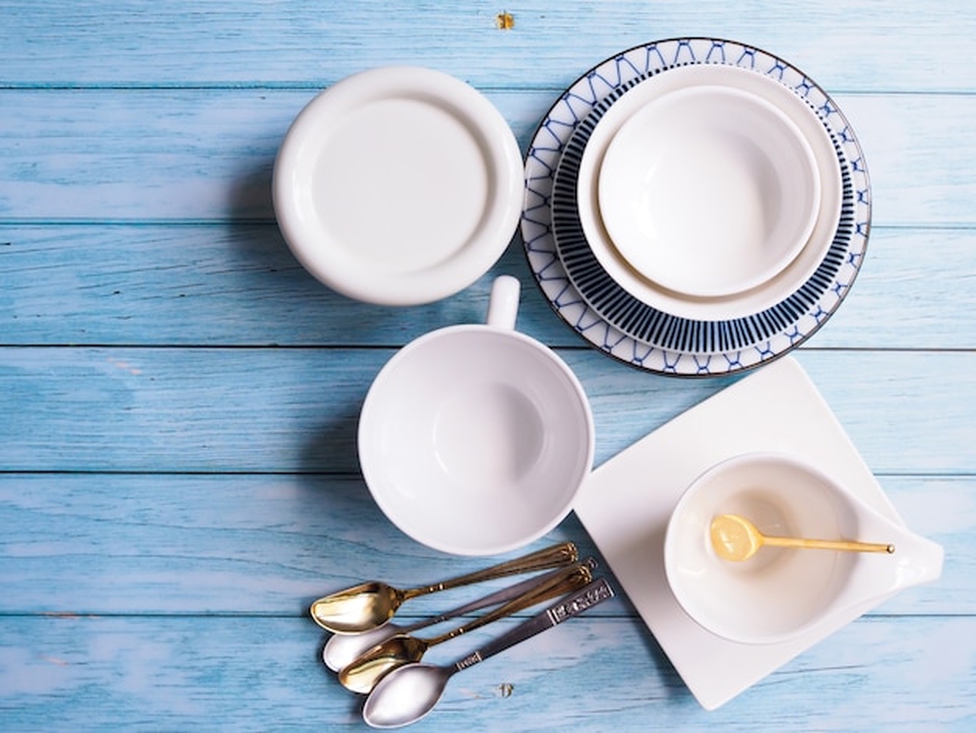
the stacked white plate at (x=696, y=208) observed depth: 72.8 cm
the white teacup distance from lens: 75.3 cm
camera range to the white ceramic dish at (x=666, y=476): 75.7 cm
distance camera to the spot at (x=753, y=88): 70.8 cm
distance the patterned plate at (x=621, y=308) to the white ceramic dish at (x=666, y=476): 9.8 cm
